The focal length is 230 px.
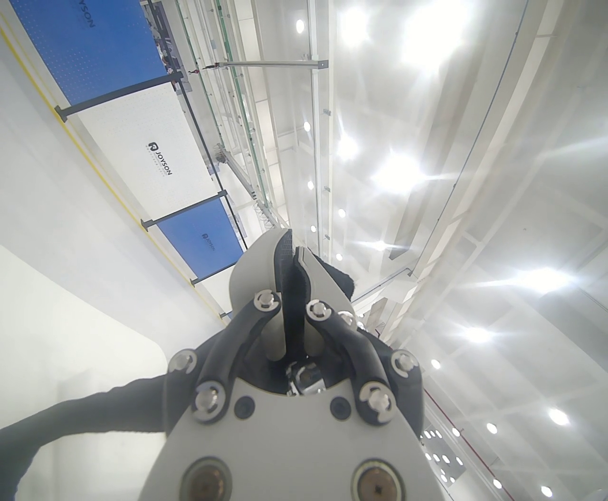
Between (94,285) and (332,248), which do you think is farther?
(332,248)

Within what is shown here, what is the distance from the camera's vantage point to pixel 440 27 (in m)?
2.522

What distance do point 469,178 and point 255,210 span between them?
555.8cm

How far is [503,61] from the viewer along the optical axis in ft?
7.555

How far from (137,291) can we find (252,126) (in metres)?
5.573

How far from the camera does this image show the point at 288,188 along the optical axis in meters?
7.031

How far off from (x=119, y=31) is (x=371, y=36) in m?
3.259

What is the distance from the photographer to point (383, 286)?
5.579m

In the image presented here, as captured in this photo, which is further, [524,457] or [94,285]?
[524,457]

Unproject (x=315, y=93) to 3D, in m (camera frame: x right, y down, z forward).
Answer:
(0.367, -2.906, 4.110)

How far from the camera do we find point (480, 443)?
5.578 meters

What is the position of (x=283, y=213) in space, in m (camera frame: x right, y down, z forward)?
(-0.416, -1.233, 7.677)

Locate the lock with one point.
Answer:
(338, 280)

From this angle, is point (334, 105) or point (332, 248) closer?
point (334, 105)

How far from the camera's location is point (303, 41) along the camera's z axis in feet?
12.316

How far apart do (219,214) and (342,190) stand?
10.209ft

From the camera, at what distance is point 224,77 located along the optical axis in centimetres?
573.8

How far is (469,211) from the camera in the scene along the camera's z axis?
365.9cm
